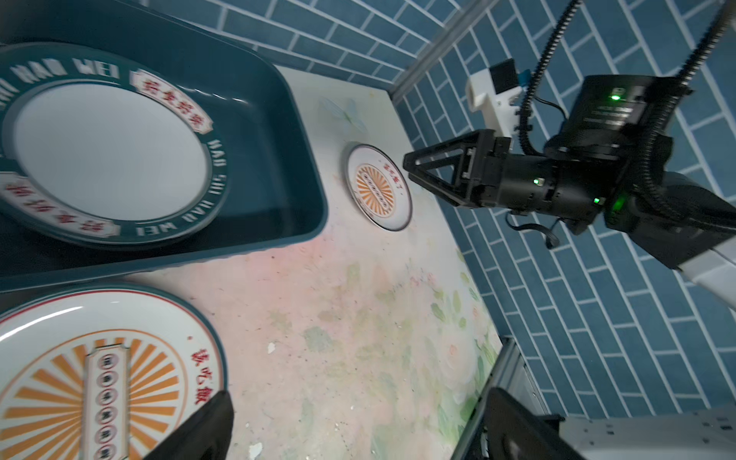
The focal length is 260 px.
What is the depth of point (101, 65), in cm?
24.2
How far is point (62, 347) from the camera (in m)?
0.20
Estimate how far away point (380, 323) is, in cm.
42.8
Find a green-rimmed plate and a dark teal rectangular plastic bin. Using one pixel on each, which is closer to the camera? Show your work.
Green-rimmed plate: pixel (113, 158), depth ≈ 24.3 cm
Dark teal rectangular plastic bin: pixel (274, 209), depth ≈ 36.3 cm
Compare the depths: 24.3 < 36.3
Closer: green-rimmed plate
